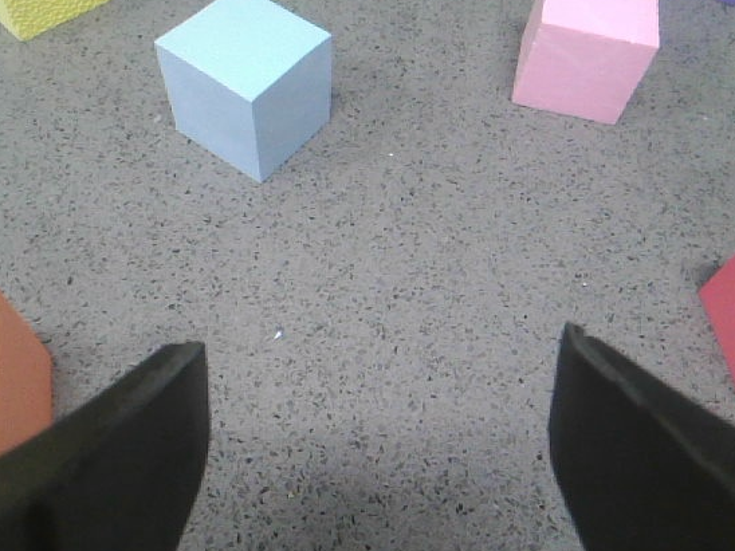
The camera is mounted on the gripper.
The camera sees the surface at x=340, y=335 at a depth of 30.3 cm.
The surface at x=122, y=178 sits 33.9 cm from the camera.
Of the surface at x=649, y=199 and the surface at x=125, y=358, the one farther from the camera is the surface at x=649, y=199.
The scene depth at the surface at x=27, y=144 is 34.6 cm.
The camera is separated from the surface at x=95, y=240 by 32.0 cm.
The scene depth at the surface at x=75, y=291 is 30.6 cm.
In the real scene, the surface at x=649, y=199 and the surface at x=95, y=240 are separated by 28.8 cm, point to point.
Measured point to point, the surface at x=340, y=335 and the surface at x=75, y=291 are 12.2 cm apart.
